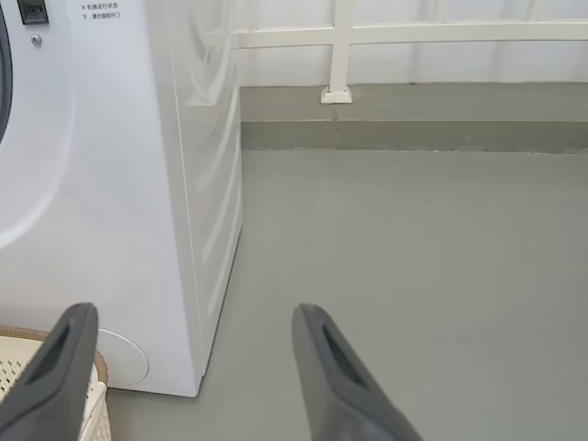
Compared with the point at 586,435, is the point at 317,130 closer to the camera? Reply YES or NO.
NO
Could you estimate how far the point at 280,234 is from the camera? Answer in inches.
39
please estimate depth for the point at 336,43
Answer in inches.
53
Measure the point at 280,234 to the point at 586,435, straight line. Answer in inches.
22
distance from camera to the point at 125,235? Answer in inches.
18
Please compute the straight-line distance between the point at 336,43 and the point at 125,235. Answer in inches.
40
